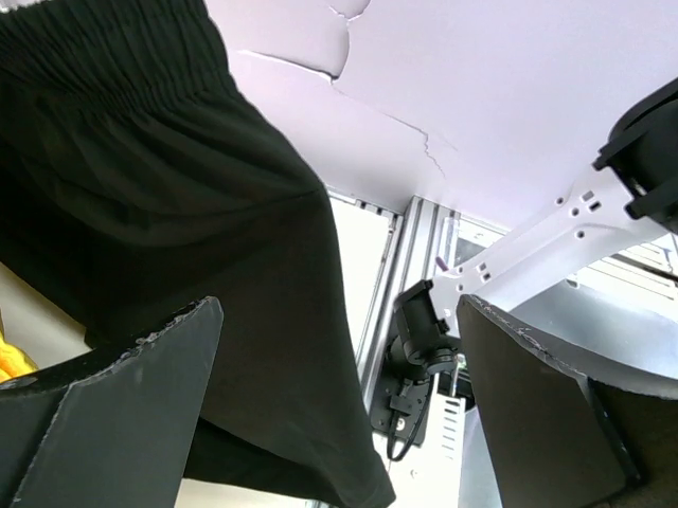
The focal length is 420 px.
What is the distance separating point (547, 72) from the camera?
0.51 metres

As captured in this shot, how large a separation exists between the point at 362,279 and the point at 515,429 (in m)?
0.49

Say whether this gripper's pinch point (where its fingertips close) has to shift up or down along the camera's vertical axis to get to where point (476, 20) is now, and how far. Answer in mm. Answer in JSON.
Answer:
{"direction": "up", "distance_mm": 296}

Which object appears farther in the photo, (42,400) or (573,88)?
(573,88)

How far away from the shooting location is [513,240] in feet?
1.17

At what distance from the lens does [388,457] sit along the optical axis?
443 millimetres

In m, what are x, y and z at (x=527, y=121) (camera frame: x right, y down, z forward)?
(0.264, -0.179, 0.559)

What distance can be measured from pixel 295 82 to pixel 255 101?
7.8 cm

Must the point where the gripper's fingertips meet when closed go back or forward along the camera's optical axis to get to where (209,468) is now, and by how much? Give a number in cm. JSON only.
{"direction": "forward", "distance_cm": 22.4}

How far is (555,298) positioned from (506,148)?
0.25 meters

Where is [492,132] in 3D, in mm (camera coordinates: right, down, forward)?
(225, -170, 586)

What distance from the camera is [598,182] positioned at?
305mm

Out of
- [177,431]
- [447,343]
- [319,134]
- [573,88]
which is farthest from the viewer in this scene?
[319,134]

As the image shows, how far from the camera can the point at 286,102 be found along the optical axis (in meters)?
0.64

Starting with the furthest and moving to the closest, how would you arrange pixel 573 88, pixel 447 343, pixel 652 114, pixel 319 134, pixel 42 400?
pixel 319 134 > pixel 573 88 > pixel 447 343 > pixel 652 114 > pixel 42 400

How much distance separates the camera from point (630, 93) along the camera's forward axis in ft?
1.64

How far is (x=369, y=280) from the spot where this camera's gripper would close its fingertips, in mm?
444

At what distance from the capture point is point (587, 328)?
0.61 meters

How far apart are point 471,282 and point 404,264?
241 mm

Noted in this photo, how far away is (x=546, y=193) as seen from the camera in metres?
0.63

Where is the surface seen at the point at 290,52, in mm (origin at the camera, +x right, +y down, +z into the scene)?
(-65, -285, 585)

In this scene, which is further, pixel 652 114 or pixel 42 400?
pixel 652 114

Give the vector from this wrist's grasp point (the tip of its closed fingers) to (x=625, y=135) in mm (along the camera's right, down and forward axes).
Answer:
(211, -100, 141)

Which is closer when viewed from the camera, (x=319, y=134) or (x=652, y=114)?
(x=652, y=114)

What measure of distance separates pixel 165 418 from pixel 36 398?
0.05 m

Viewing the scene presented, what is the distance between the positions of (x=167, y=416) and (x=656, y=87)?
625 millimetres

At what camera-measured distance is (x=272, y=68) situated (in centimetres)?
60.9
